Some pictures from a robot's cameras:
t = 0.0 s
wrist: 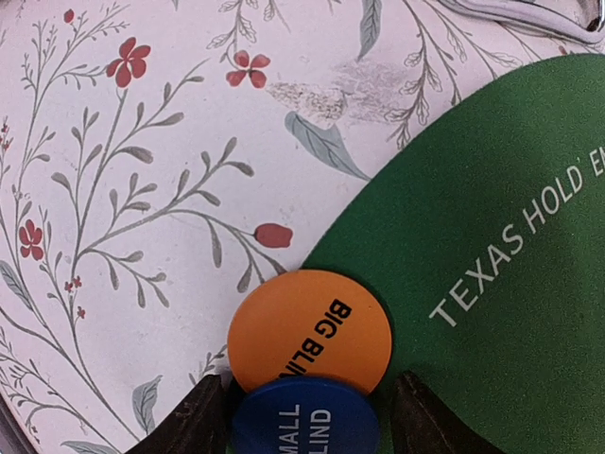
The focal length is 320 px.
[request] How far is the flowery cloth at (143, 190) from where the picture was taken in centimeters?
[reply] 9.4
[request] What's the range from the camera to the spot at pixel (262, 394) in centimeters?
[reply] 8.3
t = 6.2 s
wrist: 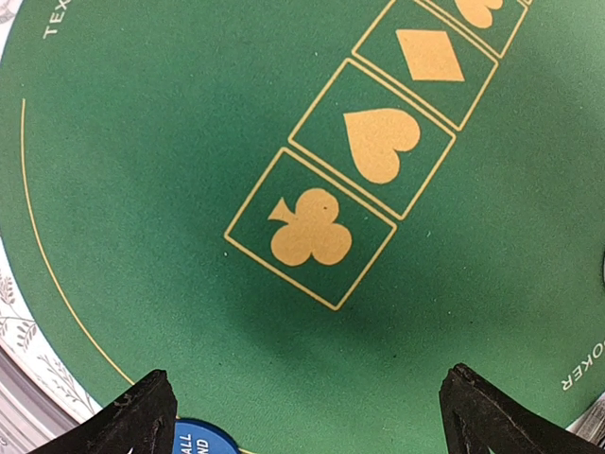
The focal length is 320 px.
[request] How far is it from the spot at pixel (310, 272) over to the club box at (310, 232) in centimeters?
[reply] 1.6
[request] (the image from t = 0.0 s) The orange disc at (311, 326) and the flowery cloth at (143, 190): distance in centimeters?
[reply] 6.7
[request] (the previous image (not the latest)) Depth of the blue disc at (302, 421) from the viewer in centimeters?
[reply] 8.3
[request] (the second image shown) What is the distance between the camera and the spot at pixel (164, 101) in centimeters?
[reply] 12.1
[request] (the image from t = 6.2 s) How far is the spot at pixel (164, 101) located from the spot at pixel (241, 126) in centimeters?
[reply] 3.7
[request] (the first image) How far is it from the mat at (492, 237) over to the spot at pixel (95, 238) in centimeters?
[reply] 13.3
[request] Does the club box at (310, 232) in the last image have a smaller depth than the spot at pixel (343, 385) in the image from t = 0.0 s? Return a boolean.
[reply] false
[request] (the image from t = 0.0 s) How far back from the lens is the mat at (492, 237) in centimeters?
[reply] 9.4
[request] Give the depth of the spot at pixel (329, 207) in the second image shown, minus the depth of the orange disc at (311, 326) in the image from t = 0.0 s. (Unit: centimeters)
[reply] 3.5
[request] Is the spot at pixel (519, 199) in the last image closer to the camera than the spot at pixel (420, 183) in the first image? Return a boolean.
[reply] false
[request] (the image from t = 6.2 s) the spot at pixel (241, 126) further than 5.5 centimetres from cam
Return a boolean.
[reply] true
